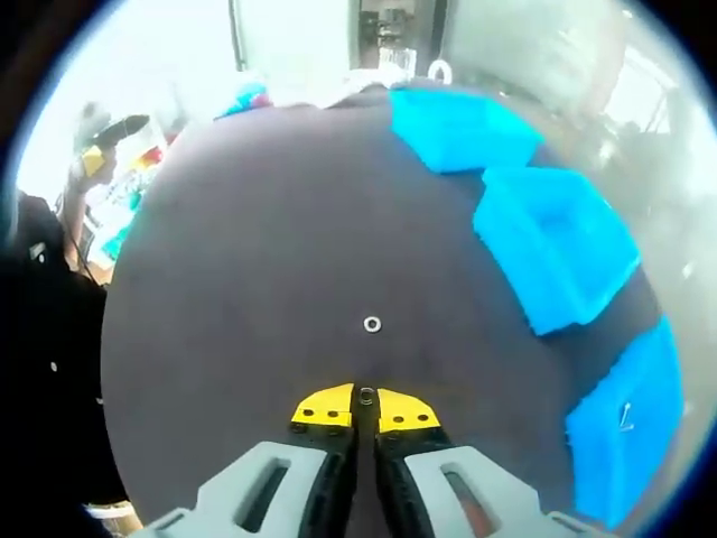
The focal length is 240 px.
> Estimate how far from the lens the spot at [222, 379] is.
Roughly 11.6 cm
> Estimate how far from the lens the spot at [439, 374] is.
Roughly 12.4 cm
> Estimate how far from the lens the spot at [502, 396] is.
Roughly 11.6 cm
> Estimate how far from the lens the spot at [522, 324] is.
Roughly 13.9 cm
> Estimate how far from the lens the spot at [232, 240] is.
Roughly 16.6 cm
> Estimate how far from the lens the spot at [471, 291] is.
Roughly 15.0 cm
